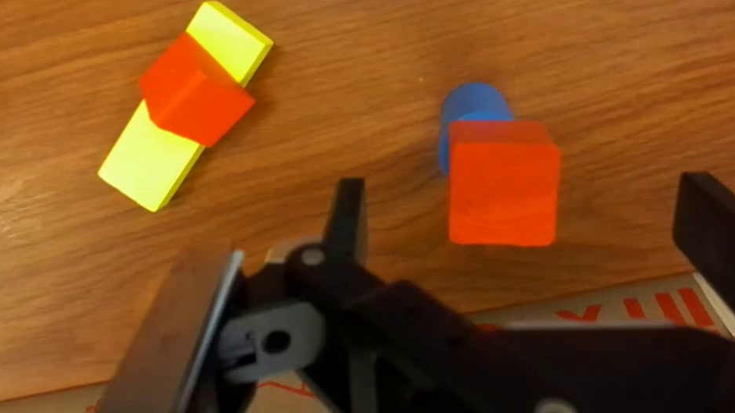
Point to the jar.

I can't spot any jar.

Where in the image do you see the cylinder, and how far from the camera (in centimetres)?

x=473, y=102, 19.5 centimeters

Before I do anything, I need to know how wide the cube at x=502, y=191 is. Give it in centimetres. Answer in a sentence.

The true width of the cube at x=502, y=191 is 2.7 centimeters.

